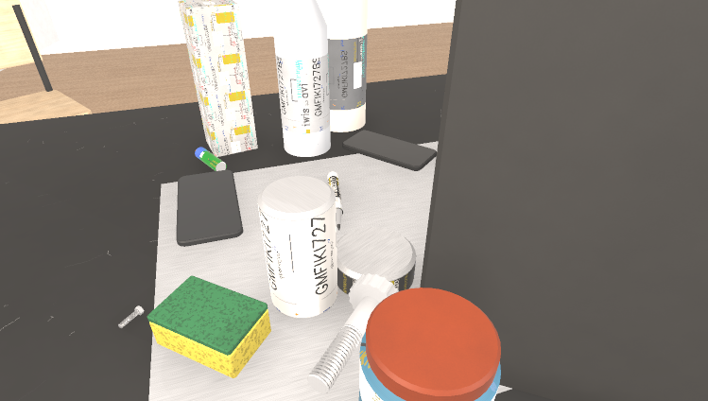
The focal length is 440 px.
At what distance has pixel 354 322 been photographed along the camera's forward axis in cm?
36.5

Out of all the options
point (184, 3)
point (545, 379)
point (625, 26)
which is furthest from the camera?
point (184, 3)

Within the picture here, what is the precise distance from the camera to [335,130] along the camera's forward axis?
0.759m

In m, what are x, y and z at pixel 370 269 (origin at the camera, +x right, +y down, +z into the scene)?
(0.015, 0.066, 0.418)

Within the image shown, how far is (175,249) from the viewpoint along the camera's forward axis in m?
0.494

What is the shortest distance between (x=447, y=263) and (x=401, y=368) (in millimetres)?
99

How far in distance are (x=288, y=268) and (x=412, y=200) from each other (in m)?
0.256

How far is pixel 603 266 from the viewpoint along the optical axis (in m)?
0.269

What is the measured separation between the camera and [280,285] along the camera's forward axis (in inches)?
15.31

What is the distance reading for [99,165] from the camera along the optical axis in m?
0.657

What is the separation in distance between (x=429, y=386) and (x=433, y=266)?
0.106 meters

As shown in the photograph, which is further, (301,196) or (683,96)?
(301,196)

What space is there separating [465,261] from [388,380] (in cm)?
10.7

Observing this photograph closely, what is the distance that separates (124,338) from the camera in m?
0.391

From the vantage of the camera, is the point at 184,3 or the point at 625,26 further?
the point at 184,3

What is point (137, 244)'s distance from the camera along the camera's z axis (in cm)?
50.2

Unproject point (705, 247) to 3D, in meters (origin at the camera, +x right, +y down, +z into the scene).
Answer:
(0.194, 0.026, 0.244)
